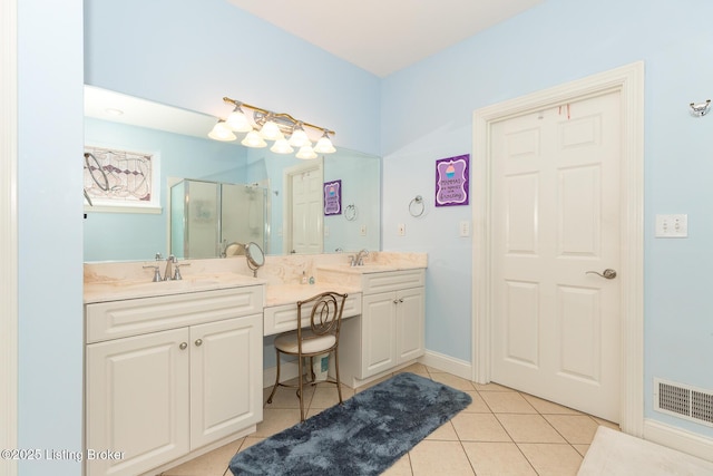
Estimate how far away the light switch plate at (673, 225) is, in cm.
176.1
